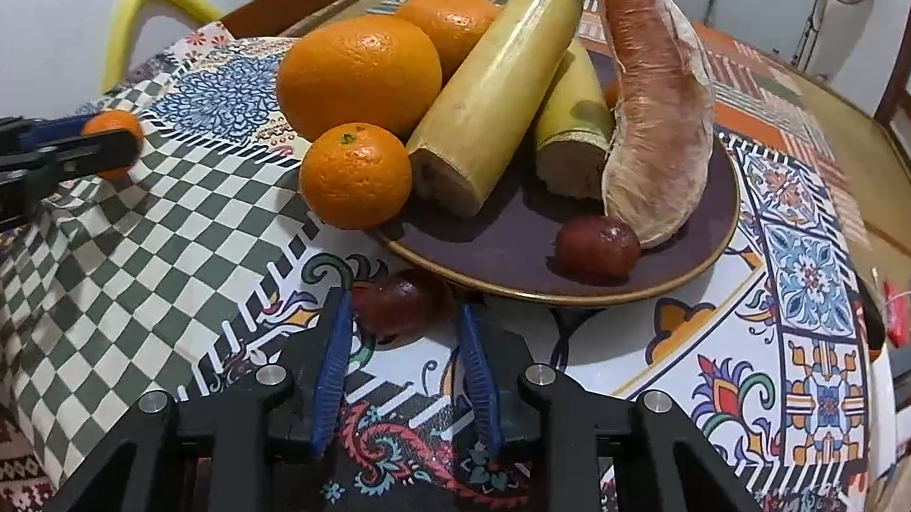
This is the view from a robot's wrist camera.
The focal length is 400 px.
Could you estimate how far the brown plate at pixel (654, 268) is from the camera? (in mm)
Around 107 millimetres.
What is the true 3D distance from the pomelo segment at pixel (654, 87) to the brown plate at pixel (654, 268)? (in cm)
Around 6.1 centimetres.
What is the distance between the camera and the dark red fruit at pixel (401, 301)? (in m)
Around 0.118 metres.
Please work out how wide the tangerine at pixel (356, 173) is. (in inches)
Around 1.3 inches.
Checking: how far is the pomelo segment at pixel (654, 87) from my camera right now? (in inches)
Around 4.4 inches.
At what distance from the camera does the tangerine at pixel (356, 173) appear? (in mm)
Around 108 millimetres.
